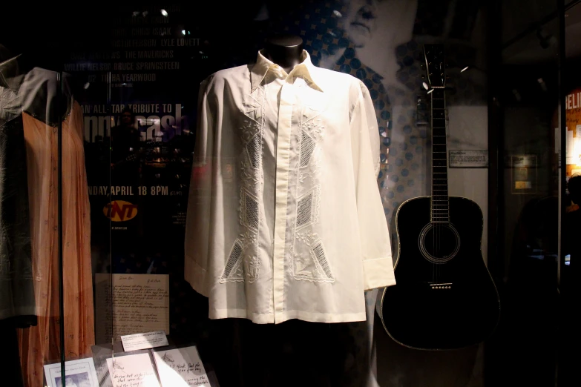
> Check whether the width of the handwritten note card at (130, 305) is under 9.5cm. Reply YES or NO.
NO
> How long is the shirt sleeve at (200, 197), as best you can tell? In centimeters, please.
It measures roughly 59cm.
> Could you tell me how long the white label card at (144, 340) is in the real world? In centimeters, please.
13cm end to end.
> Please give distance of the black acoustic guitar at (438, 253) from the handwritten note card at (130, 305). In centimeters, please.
I get 95cm.
